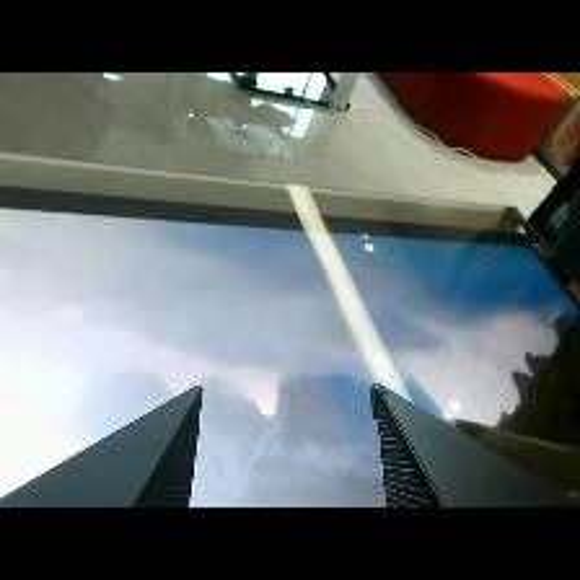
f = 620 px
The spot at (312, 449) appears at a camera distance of 68.8 cm.
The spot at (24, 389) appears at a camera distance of 63.4 cm.
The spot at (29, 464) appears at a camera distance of 57.9 cm.
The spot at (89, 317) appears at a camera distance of 72.7 cm.
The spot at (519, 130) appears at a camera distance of 277.3 cm.
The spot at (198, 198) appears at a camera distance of 95.9 cm.
